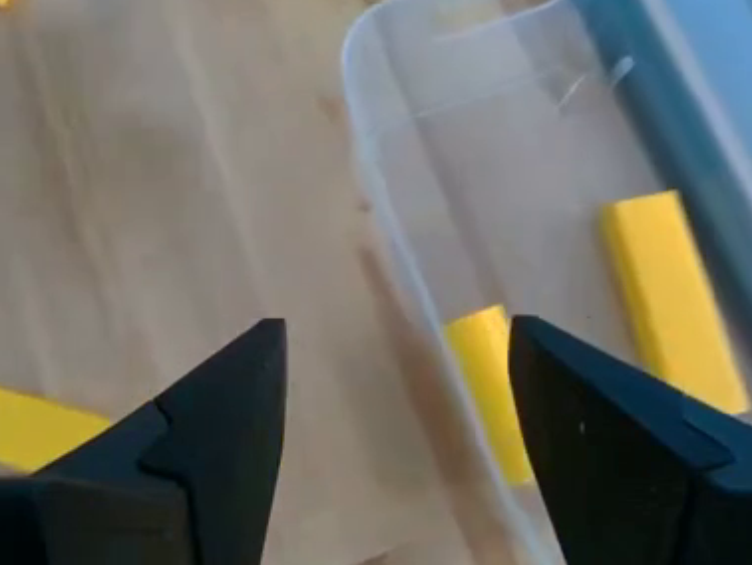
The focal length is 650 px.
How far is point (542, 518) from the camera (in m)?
0.249
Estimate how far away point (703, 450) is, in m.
0.062
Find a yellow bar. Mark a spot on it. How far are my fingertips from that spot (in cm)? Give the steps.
Where the fingertips would meet: at (405, 343), depth ≈ 10.9 cm
Yellow bar: at (679, 329), depth ≈ 25.0 cm
Forward = object depth − fingertip depth = 25.0 − 10.9 = 14.1 cm
Right of the fingertips ≈ 12.0 cm
Down from the fingertips ≈ 1.9 cm
Distance = √(forward² + right² + down²) = √(14.1² + 12.0² + 1.9²) = 18.6 cm
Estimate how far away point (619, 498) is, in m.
0.071
